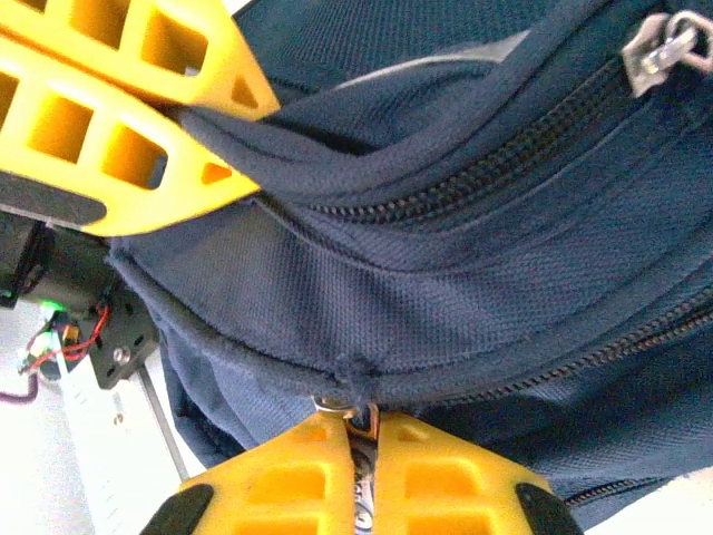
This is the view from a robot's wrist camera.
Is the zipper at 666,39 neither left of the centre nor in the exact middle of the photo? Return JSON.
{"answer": "yes"}
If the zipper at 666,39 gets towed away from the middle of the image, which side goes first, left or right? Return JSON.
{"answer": "right"}
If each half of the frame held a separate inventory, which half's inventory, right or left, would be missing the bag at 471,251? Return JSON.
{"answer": "left"}
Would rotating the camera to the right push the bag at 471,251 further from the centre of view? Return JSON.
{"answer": "no"}
